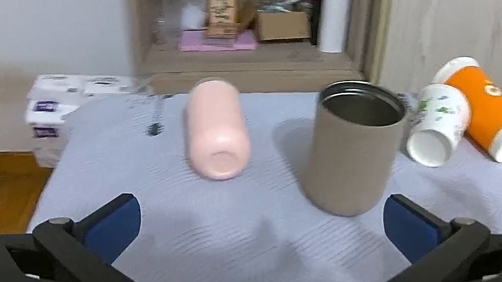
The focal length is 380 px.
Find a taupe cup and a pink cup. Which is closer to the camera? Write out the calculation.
Taupe cup: pixel (370, 137), depth ≈ 27.8 cm
Pink cup: pixel (217, 133), depth ≈ 34.9 cm
Comparison: 27.8 < 34.9
Closer to the camera: taupe cup
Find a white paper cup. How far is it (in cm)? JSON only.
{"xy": [441, 119], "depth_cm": 38.1}
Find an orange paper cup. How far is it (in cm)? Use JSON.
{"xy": [498, 128], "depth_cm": 38.7}
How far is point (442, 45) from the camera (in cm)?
74.9
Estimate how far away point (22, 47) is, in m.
1.077
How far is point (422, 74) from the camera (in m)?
0.782
